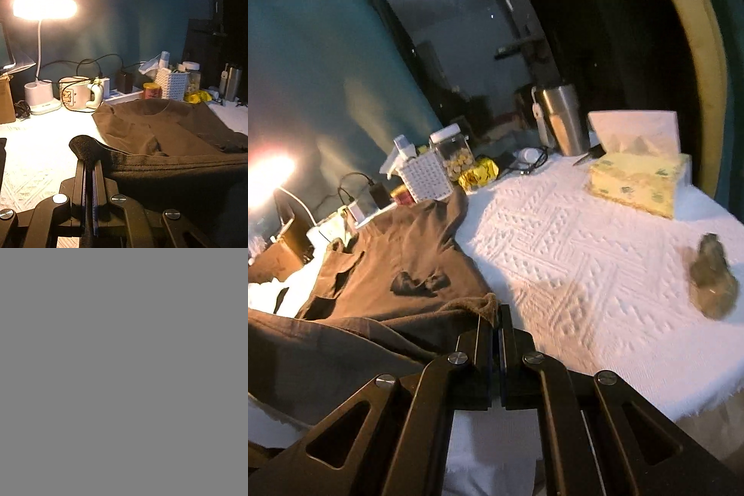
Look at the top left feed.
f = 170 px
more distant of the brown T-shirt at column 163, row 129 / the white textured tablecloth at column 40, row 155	the brown T-shirt
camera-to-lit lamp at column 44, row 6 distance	28.0cm
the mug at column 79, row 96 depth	48.5cm
